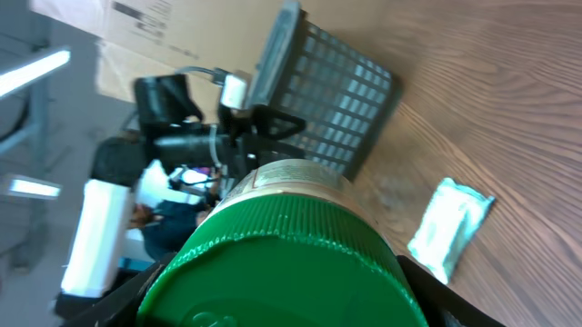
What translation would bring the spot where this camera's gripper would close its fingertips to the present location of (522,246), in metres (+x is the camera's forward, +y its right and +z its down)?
(0.233, 0.263, 0.060)

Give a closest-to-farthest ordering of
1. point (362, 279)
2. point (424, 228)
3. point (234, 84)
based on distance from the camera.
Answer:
1. point (362, 279)
2. point (234, 84)
3. point (424, 228)

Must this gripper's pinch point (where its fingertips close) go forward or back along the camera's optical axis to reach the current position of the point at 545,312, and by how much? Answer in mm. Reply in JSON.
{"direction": "forward", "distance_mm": 197}

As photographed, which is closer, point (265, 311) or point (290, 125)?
point (265, 311)

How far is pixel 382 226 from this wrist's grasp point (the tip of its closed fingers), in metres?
0.501

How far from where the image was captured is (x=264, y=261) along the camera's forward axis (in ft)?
0.211

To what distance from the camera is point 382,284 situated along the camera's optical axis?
0.064 m

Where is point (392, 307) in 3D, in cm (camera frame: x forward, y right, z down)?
(6.5, 2.3, 3.2)

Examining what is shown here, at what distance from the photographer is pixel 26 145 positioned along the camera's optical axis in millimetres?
3345

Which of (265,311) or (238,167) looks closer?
(265,311)

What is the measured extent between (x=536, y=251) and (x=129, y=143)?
0.503 meters

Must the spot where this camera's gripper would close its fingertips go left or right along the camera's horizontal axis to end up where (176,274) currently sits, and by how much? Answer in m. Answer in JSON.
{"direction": "left", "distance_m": 0.025}

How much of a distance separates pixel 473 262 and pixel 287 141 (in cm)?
37.8

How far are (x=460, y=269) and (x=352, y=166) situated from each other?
13.32 inches

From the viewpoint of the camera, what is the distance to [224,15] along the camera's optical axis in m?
0.879

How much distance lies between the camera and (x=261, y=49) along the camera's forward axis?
933mm

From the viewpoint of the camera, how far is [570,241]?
29.1cm

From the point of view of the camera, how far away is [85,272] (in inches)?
16.89

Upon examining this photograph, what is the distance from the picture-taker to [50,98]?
3.142 metres

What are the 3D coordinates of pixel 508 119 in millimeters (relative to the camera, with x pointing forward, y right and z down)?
(387, 292, -57)

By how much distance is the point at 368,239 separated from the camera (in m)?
0.074

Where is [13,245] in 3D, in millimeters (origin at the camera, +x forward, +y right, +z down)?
(3646, -3430, 1043)

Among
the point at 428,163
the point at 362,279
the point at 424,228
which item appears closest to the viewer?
the point at 362,279

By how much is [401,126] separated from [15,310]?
15.387ft

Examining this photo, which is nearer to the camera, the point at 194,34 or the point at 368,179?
the point at 368,179

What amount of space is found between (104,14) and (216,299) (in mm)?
1013

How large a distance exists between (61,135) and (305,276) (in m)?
4.245
